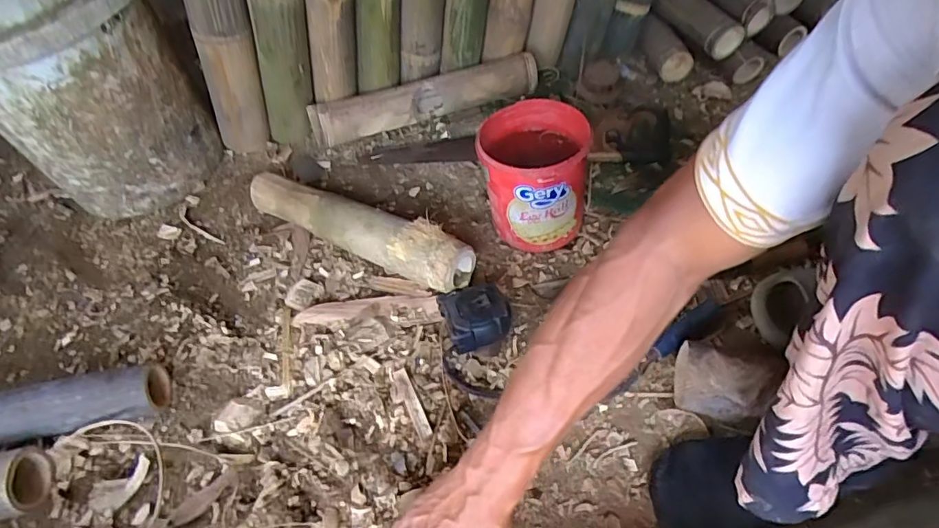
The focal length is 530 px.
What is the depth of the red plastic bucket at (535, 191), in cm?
72.7
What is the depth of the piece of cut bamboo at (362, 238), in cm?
75.4
